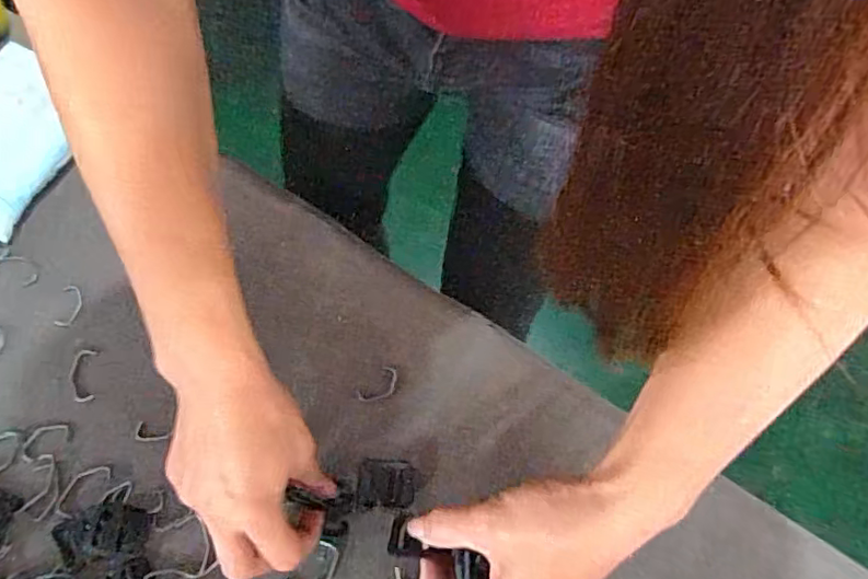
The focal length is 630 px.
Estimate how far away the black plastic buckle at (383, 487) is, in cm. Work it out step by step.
Endpoints: (356, 485), (418, 485)
True span ≈ 3.9 cm
Apparent span = 418 - 356 = 62 px
Depth = focal length · true span / apparent span = 630 · 3.9 / 62 = 39.6 cm
